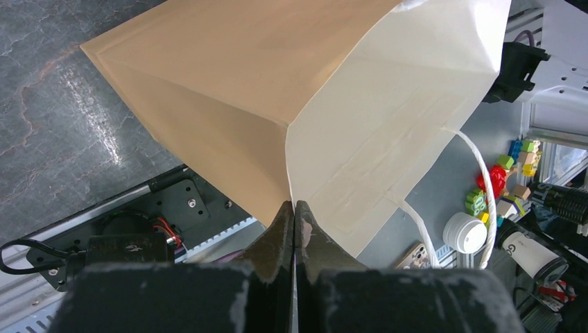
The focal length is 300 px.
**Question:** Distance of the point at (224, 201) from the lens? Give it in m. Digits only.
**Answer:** 0.436

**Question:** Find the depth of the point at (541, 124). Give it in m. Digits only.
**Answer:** 0.763

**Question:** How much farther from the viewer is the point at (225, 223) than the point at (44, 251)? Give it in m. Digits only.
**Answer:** 0.104

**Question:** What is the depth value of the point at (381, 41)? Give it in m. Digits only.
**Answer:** 0.270

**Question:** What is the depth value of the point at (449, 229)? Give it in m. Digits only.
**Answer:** 0.726

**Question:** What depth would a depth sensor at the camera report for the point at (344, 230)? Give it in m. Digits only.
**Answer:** 0.243

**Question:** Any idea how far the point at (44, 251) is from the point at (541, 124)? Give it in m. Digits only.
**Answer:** 1.031

